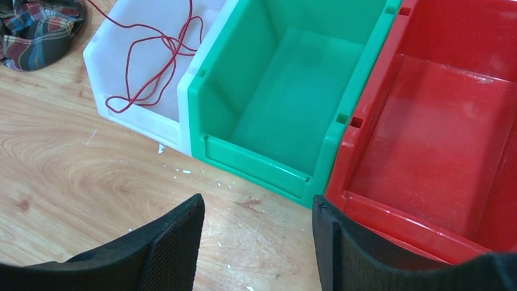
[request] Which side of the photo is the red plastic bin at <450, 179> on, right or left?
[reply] Right.
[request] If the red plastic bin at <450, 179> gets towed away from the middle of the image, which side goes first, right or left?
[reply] Right.
